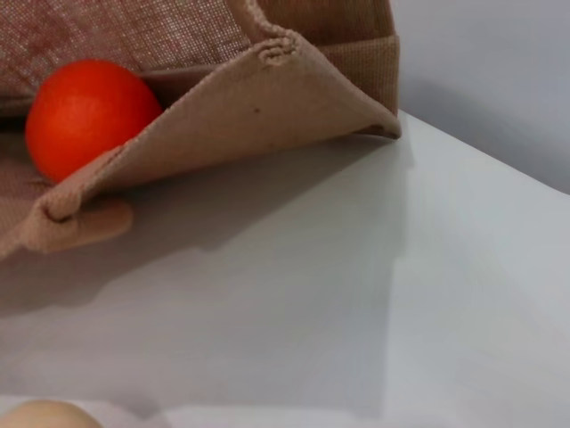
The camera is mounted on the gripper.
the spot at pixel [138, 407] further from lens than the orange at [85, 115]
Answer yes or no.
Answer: No.
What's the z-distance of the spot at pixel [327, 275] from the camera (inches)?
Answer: 11 in.
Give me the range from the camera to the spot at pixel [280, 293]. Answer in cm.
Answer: 28 cm.
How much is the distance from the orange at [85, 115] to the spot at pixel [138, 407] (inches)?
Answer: 6 in.
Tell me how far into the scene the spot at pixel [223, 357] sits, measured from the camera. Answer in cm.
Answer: 26 cm.
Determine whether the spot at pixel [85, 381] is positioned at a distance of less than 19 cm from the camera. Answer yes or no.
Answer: No.
